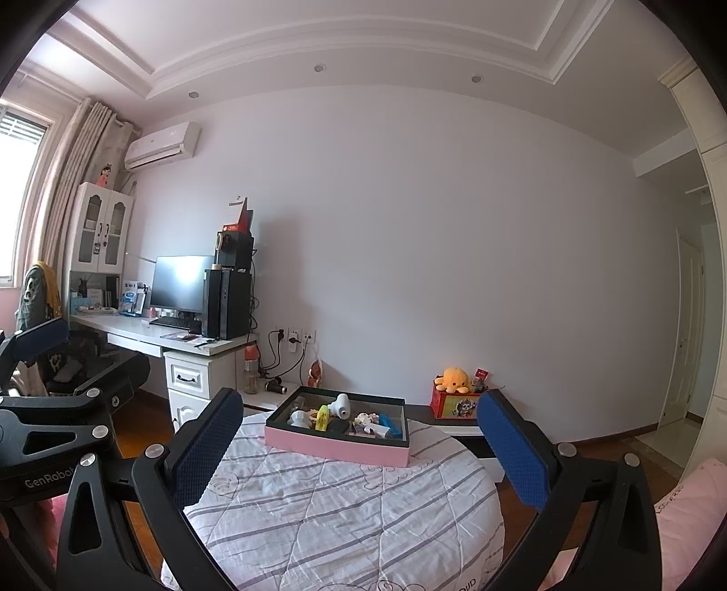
Can you tell if the spot at pixel (522, 312) is closer to the camera than the spot at pixel (406, 448)?
1. Yes
2. No
=> 2
Who's farther from the camera here, the spot at pixel (257, 403) or the spot at pixel (366, 88)?
1. the spot at pixel (257, 403)
2. the spot at pixel (366, 88)
=> 2
Find the depth of the spot at pixel (475, 153).
1. 0.18 m
2. 0.75 m
3. 0.37 m
4. 1.53 m
=> 4
How far off is the spot at pixel (147, 301) from whoever took this picture?
1. 3.44 m
2. 0.85 m
3. 0.42 m
4. 1.71 m
=> 4
What's the depth to the spot at pixel (448, 423)?
1. 2.17 m
2. 3.56 m
3. 5.82 m
4. 1.33 m
=> 4
Could you work out the distance between the spot at pixel (366, 88) and the spot at pixel (522, 312)?
1. 1.89 m
2. 8.16 m
3. 3.93 m
=> 1
The spot at pixel (475, 153) is how far from the spot at pixel (448, 423)?
1. 0.98 m
2. 0.58 m
3. 1.67 m
=> 3
